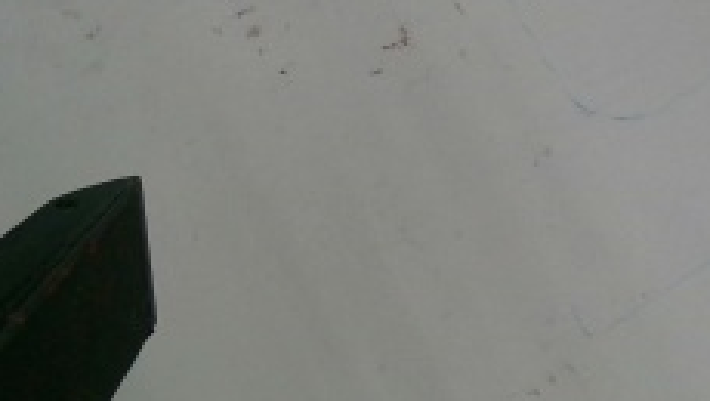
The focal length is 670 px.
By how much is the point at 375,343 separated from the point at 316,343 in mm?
24

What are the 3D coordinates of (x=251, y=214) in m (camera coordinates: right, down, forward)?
(-0.043, 0.006, 0.285)

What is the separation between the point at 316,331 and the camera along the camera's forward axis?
280 millimetres

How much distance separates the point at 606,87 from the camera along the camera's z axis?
311mm

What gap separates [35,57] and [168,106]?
0.060 m

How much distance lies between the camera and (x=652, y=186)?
305 mm

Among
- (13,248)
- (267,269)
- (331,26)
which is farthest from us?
(331,26)

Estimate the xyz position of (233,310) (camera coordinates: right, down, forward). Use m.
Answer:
(-0.049, 0.044, 0.278)

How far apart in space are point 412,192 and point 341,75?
0.062 metres

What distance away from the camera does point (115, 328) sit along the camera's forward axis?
86 millimetres

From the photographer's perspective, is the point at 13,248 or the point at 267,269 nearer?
the point at 13,248

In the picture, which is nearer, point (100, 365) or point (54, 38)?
point (100, 365)

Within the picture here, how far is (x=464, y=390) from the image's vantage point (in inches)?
11.07

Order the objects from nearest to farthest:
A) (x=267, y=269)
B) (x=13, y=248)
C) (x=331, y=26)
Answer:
(x=13, y=248)
(x=267, y=269)
(x=331, y=26)

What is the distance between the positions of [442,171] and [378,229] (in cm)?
3.9

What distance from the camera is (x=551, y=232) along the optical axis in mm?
296

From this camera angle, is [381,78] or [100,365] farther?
[381,78]

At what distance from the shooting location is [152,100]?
0.289 m

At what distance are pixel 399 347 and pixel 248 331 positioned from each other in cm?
6.3

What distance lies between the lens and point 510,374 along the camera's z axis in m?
0.284

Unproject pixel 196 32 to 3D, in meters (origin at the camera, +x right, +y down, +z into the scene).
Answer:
(-0.070, -0.075, 0.296)

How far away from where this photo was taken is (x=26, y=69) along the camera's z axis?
0.287 m

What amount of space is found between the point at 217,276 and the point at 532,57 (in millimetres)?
174
